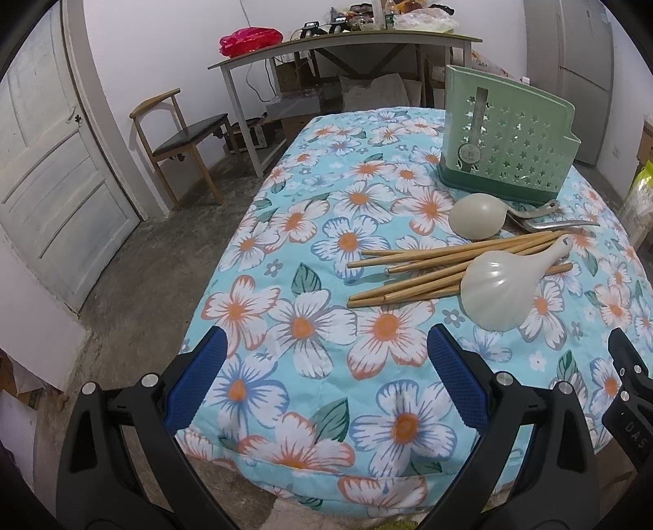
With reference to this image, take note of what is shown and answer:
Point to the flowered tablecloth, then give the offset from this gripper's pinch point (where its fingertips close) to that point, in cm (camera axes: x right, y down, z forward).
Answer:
(327, 326), offset (0.0, 1.3, 4.3)

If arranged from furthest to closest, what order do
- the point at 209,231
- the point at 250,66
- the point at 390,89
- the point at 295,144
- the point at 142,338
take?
the point at 250,66 → the point at 390,89 → the point at 209,231 → the point at 142,338 → the point at 295,144

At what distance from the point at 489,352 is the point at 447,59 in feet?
5.412

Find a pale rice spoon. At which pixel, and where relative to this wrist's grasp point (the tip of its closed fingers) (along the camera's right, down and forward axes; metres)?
(506, 281), offset (0.135, -0.018, 0.024)

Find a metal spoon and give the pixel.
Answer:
(547,225)

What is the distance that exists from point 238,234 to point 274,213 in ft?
0.162

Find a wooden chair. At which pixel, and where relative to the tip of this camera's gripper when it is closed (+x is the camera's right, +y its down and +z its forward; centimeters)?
(180, 139), offset (-77.1, -66.2, 90.3)

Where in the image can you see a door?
(53, 163)

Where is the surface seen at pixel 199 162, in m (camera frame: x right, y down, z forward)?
(-0.645, -0.486, 1.078)

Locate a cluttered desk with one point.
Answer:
[347,45]

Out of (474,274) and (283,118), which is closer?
(474,274)

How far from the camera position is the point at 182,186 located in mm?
1370

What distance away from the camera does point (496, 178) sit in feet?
0.759

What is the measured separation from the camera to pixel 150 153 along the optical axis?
1.009 metres

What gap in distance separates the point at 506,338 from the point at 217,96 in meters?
2.078

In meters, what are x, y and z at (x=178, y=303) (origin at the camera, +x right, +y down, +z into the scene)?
(-0.590, 0.175, 0.851)

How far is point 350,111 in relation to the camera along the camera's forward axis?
4.006ft

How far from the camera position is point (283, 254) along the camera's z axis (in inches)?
8.82

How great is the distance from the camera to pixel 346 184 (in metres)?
0.274

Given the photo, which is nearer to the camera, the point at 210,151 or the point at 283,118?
the point at 283,118

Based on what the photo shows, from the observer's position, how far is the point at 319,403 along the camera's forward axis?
140 millimetres

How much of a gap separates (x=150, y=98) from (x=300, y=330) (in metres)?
1.616

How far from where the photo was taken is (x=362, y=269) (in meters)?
0.202
